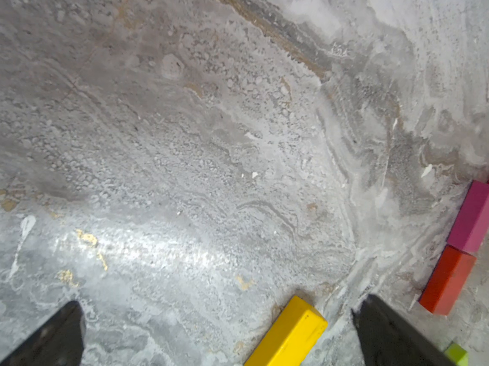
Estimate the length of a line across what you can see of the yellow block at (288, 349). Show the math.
Real span ≈ 3.1 cm
Edge pixels: (266, 334), (302, 360)
Span in the image = sqrt((302 - 266)^2 + (360 - 334)^2) = 44 px
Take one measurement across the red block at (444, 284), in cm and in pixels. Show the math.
Real span ≈ 6.0 cm
Edge pixels: (431, 312), (461, 251)
Span in the image = sqrt((461 - 431)^2 + (312 - 251)^2) = 68 px
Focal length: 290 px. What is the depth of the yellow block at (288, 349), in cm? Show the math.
Distance = focal length * real span / span in the image = 290 * 3.1 / 44 = 20.4 cm
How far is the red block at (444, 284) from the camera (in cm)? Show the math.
Distance = focal length * real span / span in the image = 290 * 6.0 / 68 = 25.6 cm
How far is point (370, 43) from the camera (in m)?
0.167
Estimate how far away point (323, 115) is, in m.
0.166
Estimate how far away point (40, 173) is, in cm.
11.5
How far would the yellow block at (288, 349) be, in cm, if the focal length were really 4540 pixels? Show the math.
Distance = focal length * real span / span in the image = 4540 * 3.1 / 44 = 319.9 cm
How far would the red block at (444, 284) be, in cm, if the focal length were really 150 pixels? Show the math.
Distance = focal length * real span / span in the image = 150 * 6.0 / 68 = 13.2 cm
